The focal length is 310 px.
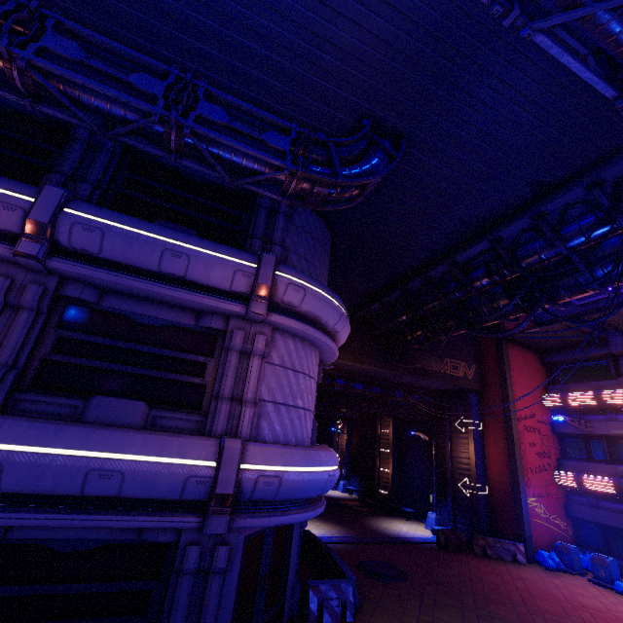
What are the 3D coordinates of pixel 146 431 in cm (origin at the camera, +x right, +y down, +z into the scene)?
(-335, 244, 633)

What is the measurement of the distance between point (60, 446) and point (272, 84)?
885 centimetres

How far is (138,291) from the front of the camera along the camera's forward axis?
745 cm

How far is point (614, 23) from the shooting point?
12.7 feet

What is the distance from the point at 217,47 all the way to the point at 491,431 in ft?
78.7

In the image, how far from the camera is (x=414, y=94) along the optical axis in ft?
24.2

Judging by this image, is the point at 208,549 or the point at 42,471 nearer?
the point at 42,471

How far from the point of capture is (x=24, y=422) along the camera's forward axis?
5.58m

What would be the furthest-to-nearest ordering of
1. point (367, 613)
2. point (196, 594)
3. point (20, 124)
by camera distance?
point (367, 613) → point (20, 124) → point (196, 594)

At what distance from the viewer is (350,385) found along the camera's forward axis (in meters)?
22.4

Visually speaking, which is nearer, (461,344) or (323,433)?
(461,344)

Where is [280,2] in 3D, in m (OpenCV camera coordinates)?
(-0.60, -6.02, 6.06)

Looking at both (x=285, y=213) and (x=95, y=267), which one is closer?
(x=95, y=267)

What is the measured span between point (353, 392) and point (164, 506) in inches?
688

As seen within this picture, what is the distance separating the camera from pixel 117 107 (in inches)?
226

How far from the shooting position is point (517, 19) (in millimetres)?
3881

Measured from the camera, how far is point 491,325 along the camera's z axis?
74.1 feet

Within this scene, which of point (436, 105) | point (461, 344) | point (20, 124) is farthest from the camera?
point (461, 344)

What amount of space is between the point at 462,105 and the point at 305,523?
498 inches

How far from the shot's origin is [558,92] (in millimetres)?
6984

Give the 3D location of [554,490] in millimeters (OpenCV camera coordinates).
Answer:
(14960, 11003, 19188)

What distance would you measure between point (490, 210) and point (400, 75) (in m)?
5.69

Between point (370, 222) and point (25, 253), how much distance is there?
9946 mm
